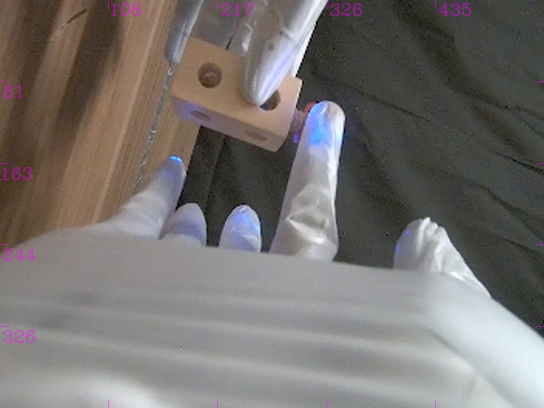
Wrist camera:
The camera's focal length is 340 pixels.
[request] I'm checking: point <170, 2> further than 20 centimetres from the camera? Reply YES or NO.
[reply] YES
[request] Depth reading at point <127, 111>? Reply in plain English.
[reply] About 31.0 centimetres.
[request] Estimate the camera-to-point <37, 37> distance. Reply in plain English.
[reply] 17.7 centimetres or so.
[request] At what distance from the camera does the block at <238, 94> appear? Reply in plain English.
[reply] It's about 15.5 centimetres away.
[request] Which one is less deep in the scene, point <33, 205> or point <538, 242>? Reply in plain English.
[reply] Point <33, 205> is the nearer one.
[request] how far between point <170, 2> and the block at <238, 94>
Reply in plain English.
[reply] About 24.6 centimetres apart.
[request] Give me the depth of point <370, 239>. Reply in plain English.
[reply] Roughly 68.8 centimetres.
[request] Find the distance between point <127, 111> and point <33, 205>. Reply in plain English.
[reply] Roughly 12.7 centimetres.
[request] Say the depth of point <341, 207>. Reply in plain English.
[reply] Point <341, 207> sits about 68.2 centimetres away.
